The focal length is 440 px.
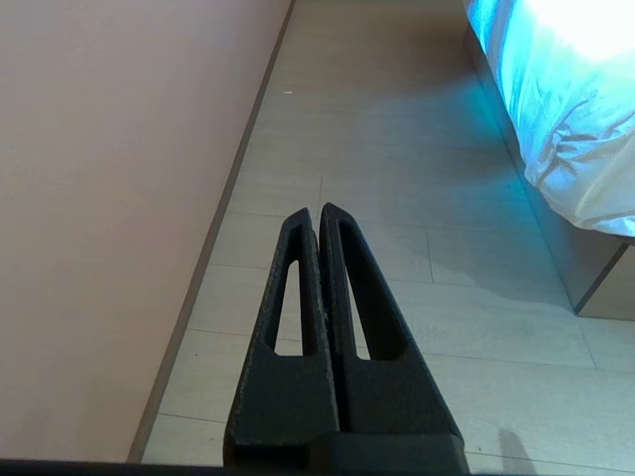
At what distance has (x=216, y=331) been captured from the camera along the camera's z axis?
0.977m

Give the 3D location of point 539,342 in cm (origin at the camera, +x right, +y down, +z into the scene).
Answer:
(47.0, 22.3, 98.7)

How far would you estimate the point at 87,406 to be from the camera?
0.584 meters

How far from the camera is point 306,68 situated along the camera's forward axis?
190.0 centimetres

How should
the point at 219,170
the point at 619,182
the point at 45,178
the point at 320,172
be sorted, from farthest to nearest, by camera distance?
1. the point at 320,172
2. the point at 219,170
3. the point at 619,182
4. the point at 45,178

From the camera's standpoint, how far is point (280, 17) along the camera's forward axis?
6.661 ft

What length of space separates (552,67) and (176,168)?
0.719 meters

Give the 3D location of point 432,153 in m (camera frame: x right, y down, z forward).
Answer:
(0.366, -0.271, 1.476)

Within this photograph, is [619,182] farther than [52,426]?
Yes

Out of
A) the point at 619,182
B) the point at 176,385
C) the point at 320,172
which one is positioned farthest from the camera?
the point at 320,172

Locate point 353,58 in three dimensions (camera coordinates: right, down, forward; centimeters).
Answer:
(15.3, -79.1, 198.2)

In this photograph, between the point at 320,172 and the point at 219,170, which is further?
the point at 320,172

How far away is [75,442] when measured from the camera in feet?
1.829

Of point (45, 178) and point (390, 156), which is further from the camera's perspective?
point (390, 156)

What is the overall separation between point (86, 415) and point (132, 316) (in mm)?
173

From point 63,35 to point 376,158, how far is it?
1.083 metres

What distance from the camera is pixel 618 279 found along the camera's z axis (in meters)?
0.943

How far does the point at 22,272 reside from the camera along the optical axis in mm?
437

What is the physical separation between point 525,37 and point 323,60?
111.4 centimetres

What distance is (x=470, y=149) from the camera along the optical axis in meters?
1.493

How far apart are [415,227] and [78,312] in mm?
898

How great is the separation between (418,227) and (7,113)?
1008mm

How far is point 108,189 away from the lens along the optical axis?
60.3cm
